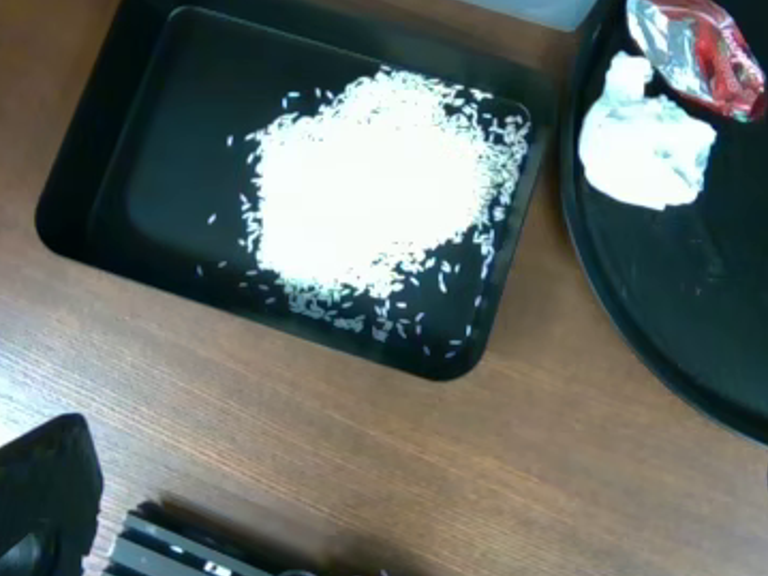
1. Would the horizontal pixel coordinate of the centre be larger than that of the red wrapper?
no
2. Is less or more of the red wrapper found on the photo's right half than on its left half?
more
